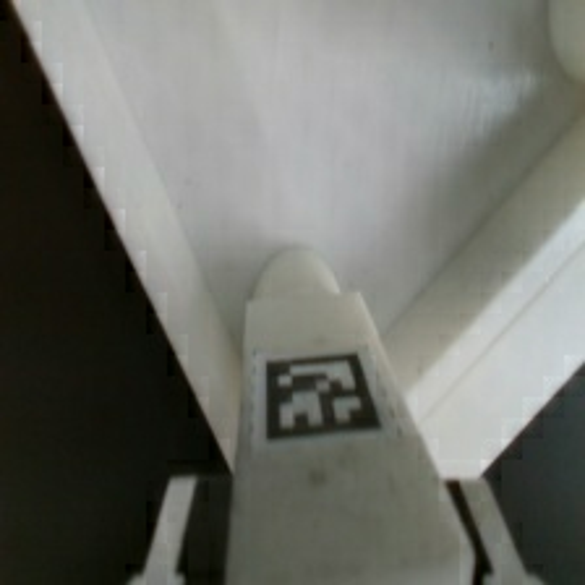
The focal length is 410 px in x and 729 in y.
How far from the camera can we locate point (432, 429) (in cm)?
12.2

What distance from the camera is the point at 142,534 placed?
0.484 ft

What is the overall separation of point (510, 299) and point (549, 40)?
0.173ft

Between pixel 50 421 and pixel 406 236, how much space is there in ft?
0.403

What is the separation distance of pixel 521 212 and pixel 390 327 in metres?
0.045

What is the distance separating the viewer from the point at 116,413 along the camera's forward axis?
0.454 ft

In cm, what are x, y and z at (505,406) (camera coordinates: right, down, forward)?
(6.2, 2.0, 12.4)

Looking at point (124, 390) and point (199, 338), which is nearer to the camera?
point (199, 338)

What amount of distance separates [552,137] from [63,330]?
0.163 m

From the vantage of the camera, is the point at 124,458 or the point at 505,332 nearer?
the point at 505,332

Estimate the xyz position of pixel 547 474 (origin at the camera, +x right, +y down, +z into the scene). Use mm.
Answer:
(100, 42, 165)

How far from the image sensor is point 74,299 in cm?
13.0

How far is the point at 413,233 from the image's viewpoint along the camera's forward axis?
139mm

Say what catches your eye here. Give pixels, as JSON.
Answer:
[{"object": "leg", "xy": [319, 393]}]

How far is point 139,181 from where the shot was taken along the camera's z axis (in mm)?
110

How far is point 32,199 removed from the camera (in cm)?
12.4

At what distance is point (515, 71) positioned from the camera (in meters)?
0.133

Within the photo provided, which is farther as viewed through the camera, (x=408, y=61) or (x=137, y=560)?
(x=137, y=560)
